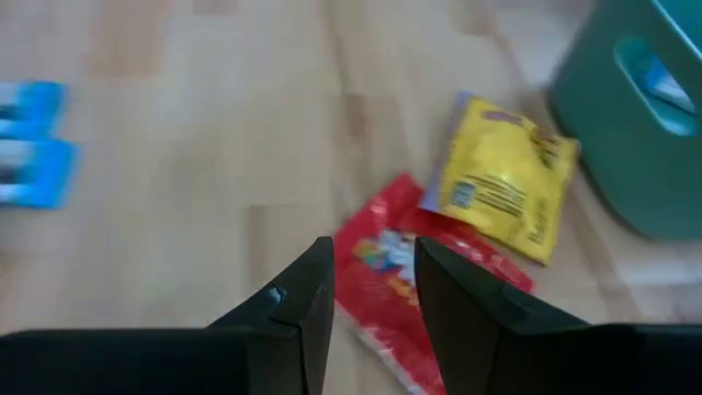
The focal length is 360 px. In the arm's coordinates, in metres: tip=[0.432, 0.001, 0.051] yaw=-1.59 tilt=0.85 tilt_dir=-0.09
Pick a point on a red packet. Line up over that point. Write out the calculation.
Red packet: at (400, 275)
Going straight down, the gripper lands at: (362, 293)
Gap right in the picture: about 0.017 m
Gap up in the picture: about 0.008 m
Picture right, in the arm's axes = (cos(yaw), sin(yaw)) = (cos(-1.59), sin(-1.59)) = (-0.019, -1.000)
Picture up, in the arm's axes = (-sin(yaw), cos(yaw)) = (1.000, -0.019)
Move = gap right * picture right + gap up * picture up = 0.017 * (-0.019, -1.000) + 0.008 * (1.000, -0.019) = (0.008, -0.017) m
New position = tip + move = (0.432, 0.001) + (0.008, -0.017) = (0.440, -0.016) m
Distance to move = sqrt(0.008^2 + (-0.017)^2) = 0.019 m
Lined up before moving (within 0.02 m)? 0.019 < 0.02, so yes
